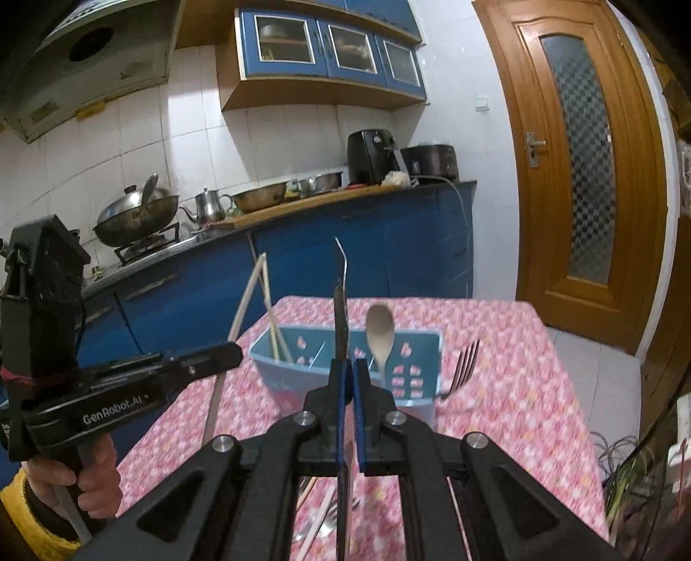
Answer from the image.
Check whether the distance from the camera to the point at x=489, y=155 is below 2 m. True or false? true
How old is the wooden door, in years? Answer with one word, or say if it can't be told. Unknown
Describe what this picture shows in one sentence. In a kitchen with blue cabinets, black grippers are in front of a table with a pink patterned cloth, where a blue basket holds a spoon, a fork and other utensils.
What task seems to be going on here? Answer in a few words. Sorting utensils into a basket
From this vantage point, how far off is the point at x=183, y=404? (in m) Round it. approximately 0.34 m
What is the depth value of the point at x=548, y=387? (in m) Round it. approximately 0.26 m
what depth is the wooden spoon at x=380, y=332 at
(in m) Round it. approximately 0.25 m
